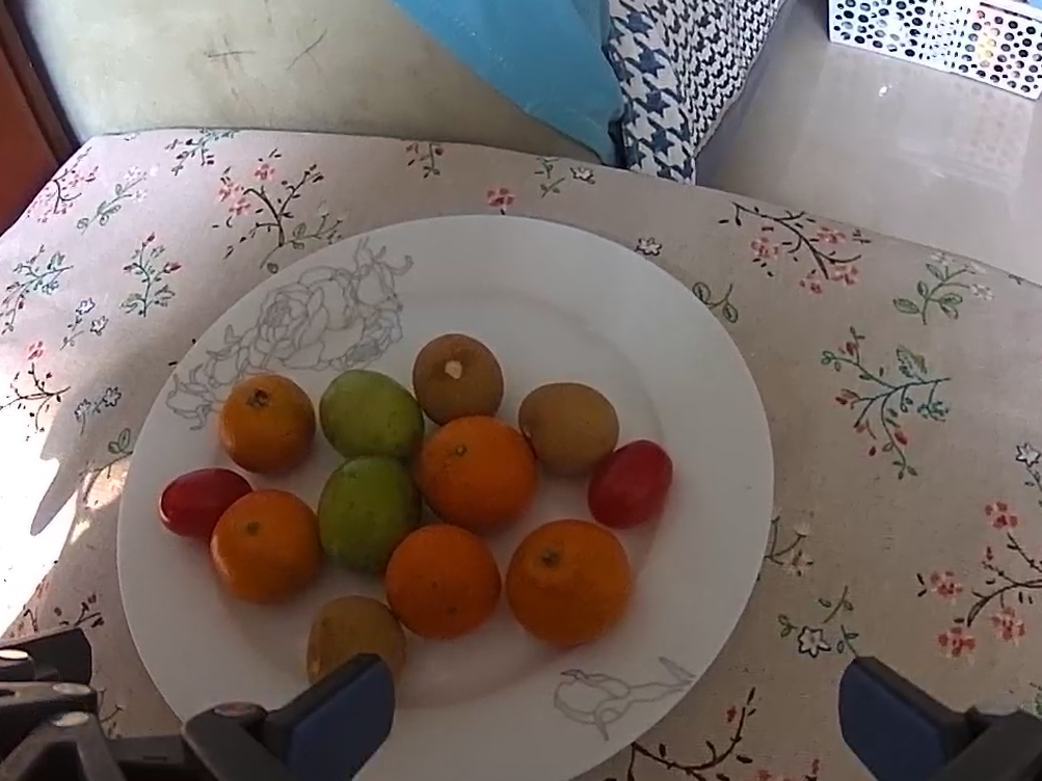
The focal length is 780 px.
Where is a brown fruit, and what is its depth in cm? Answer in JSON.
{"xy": [571, 426], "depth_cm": 21.5}
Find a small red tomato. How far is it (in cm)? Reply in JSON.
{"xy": [629, 486], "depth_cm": 21.1}
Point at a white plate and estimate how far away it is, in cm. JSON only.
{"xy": [502, 717], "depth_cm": 19.0}
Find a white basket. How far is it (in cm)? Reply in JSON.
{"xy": [952, 27], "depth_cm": 89.2}
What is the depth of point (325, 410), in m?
0.222
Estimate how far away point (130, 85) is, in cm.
31.6
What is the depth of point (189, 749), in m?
0.075
